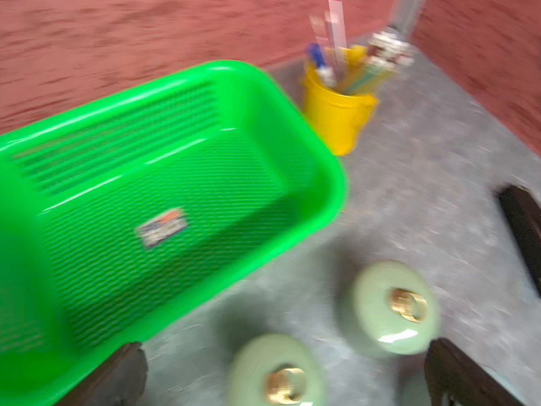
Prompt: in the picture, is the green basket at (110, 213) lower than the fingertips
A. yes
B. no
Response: B.

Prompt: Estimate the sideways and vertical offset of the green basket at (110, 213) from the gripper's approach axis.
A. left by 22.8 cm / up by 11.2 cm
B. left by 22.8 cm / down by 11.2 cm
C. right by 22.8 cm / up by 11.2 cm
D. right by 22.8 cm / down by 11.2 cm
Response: B.

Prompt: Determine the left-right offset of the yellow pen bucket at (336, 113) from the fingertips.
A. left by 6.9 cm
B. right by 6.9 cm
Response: B.

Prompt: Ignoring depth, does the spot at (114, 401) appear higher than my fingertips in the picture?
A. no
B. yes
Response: A.

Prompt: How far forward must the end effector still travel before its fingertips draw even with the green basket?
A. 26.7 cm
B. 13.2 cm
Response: A.

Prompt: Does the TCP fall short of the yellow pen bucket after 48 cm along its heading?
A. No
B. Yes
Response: A.

